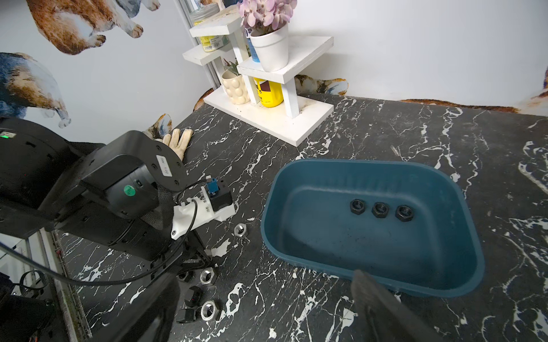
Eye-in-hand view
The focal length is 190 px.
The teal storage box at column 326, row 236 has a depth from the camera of 308 mm.
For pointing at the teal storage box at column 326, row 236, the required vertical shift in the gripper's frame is down.
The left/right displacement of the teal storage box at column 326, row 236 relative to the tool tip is 95 mm right.
